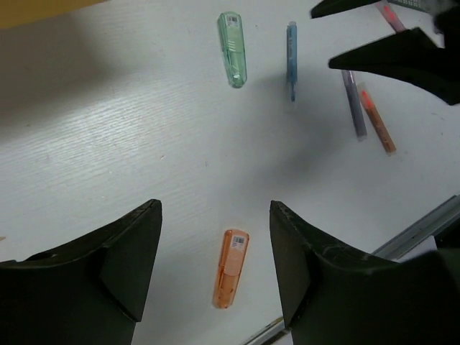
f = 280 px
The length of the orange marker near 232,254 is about 8 centimetres.
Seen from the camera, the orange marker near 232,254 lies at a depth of 31 centimetres.
